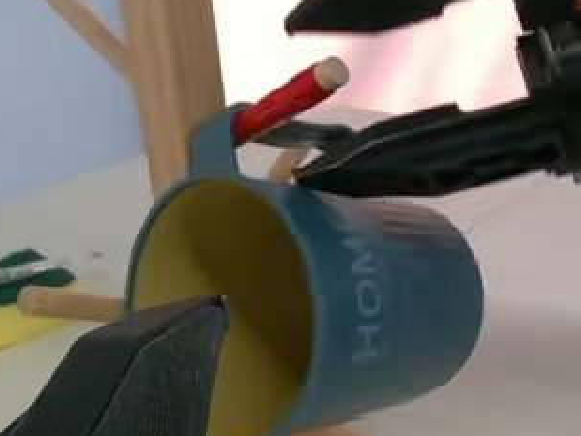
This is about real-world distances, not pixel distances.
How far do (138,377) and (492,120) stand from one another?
0.154 m

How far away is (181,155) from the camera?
24.7 centimetres

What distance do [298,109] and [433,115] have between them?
0.131 feet

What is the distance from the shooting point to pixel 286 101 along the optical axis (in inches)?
8.95

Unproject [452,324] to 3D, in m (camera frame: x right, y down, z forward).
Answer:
(0.049, 0.032, 0.223)

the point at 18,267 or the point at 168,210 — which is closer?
the point at 168,210

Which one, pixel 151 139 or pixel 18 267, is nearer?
pixel 151 139

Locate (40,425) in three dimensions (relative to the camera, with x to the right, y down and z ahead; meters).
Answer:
(-0.022, 0.019, 0.070)

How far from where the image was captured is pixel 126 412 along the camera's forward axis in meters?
0.074

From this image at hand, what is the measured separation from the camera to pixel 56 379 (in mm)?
76

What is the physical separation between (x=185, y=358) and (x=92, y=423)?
0.071 feet

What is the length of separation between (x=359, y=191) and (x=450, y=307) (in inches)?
1.74

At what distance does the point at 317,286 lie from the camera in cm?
18.8

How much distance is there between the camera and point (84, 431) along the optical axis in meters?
0.068

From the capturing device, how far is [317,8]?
0.815 ft

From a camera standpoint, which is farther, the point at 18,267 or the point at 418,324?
the point at 18,267

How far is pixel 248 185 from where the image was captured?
8.51 inches
